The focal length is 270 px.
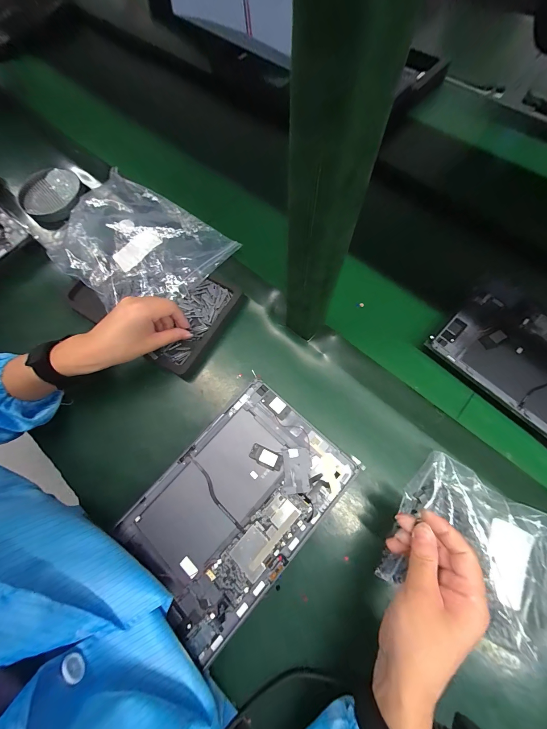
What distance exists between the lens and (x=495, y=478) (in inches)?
12.69

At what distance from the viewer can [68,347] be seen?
0.317 metres

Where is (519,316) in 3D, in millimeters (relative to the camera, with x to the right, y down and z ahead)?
(337, -66, 373)

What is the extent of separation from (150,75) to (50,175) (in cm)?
43.4

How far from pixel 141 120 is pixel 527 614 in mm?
1324

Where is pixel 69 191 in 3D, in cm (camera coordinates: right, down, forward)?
(-36.7, -31.1, 48.7)

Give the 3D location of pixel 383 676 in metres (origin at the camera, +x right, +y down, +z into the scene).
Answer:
(0.087, 0.248, 0.216)

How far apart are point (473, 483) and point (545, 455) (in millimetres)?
117

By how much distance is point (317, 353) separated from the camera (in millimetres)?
378

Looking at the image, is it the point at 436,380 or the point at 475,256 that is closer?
the point at 436,380

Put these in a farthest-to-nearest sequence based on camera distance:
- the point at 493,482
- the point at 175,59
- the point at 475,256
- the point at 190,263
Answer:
1. the point at 475,256
2. the point at 175,59
3. the point at 190,263
4. the point at 493,482

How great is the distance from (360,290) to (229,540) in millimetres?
374

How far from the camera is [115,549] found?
257 mm

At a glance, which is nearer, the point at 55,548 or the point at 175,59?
the point at 55,548

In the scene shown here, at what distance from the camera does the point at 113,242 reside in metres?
0.434

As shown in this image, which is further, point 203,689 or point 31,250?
point 31,250

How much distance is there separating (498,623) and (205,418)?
390 mm

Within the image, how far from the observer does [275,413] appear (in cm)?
33.8

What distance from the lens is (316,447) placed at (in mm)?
324

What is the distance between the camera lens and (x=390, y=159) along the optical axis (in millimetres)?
594

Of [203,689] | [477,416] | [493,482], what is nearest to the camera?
[203,689]

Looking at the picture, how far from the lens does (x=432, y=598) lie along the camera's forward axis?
0.699 ft

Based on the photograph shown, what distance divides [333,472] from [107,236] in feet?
1.578
